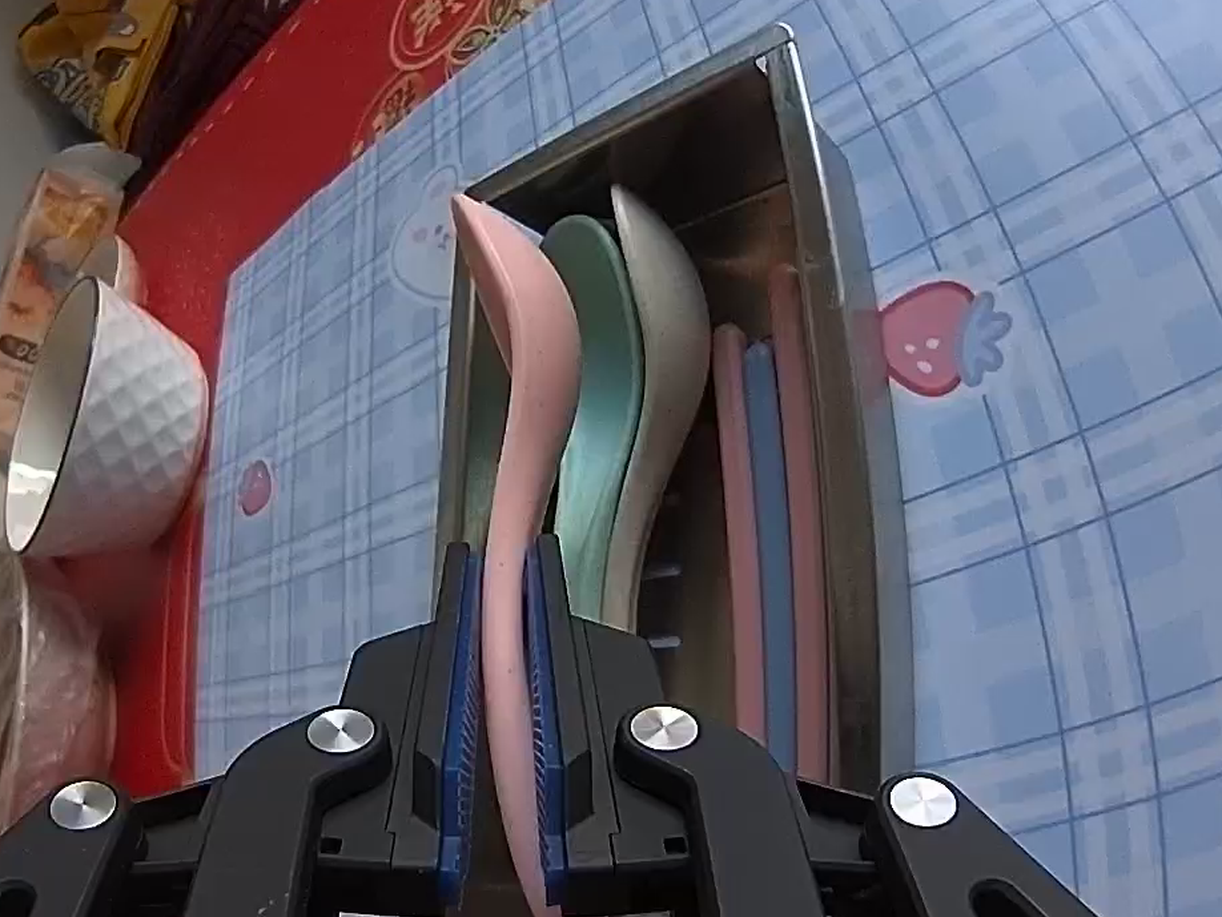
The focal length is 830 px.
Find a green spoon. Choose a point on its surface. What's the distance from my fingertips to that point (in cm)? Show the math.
Where the fingertips would meet: at (504, 603), depth ≈ 12.9 cm
Green spoon: at (582, 252), depth ≈ 18.5 cm
Forward = object depth - fingertip depth = 18.5 - 12.9 = 5.6 cm
Right of the fingertips ≈ 1.8 cm
Down from the fingertips ≈ -6.5 cm
Distance = √(forward² + right² + down²) = √(5.6² + 1.8² + (-6.5)²) = 8.8 cm
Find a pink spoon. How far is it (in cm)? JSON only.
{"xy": [523, 300], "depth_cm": 13.7}
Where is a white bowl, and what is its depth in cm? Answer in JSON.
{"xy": [109, 437], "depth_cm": 33.4}
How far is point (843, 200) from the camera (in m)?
0.15
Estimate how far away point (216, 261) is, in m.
0.45
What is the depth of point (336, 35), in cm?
43.1
